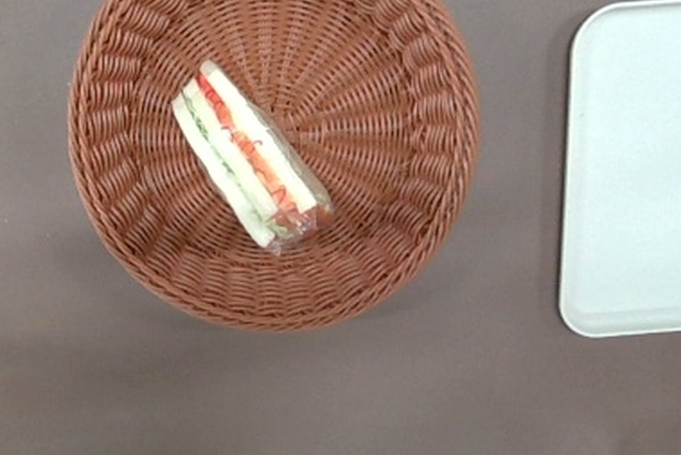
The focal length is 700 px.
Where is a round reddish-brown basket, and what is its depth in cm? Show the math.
Position in the image: (320, 22)
Edges: (70, 123), (477, 123)
Apparent span = 477 - 70 = 407 px
Real span: about 28.8 cm
Depth = focal length * real span / apparent span = 700 * 28.8 / 407 = 49.5 cm
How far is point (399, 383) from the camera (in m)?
0.618
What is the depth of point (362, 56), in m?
0.519
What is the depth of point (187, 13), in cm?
51.1
